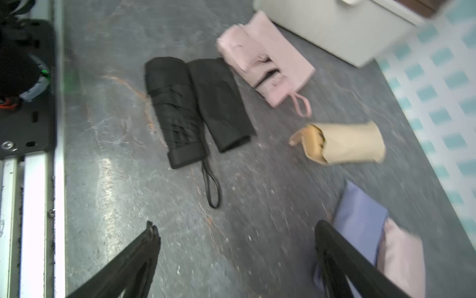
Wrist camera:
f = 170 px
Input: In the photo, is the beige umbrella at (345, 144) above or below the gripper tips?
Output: The beige umbrella at (345, 144) appears above the gripper tips in the photo.
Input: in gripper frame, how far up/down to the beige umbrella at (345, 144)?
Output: The gripper's vertical error to the beige umbrella at (345, 144), expressed in its own frame, is 0.046 metres down.
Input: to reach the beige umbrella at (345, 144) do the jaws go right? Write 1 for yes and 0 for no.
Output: 1
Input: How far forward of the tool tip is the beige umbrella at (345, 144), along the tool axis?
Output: The approach depth from the fingertips to the beige umbrella at (345, 144) is about 0.208 metres.
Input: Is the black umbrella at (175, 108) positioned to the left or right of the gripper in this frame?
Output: To reach the black umbrella at (175, 108), the hand has to go left.
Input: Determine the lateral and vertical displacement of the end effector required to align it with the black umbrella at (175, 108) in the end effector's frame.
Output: The in-plane displacement from the gripper axis to the black umbrella at (175, 108) amounts to 0.087 metres left and 0.023 metres up.
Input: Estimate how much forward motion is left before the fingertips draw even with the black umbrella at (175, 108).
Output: The forward offset of the black umbrella at (175, 108) from the gripper's fingertips along the approach axis is 0.175 metres.
